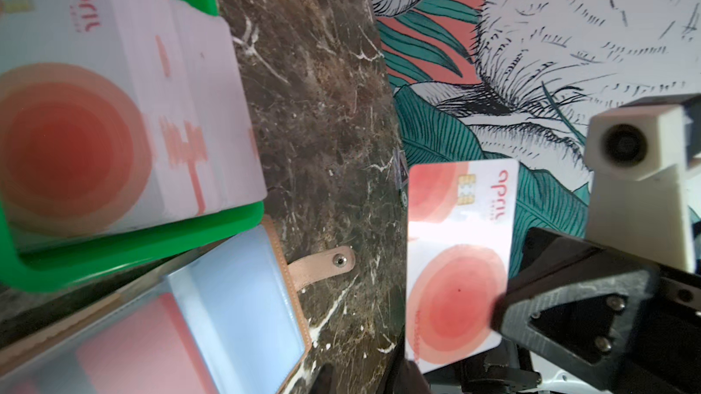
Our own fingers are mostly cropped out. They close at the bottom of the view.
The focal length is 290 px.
How far is the green tray at (48, 270) from where the fingertips are?
[1] 42 centimeters
[2] 89 centimeters
[3] 20 centimeters
[4] 10 centimeters
4
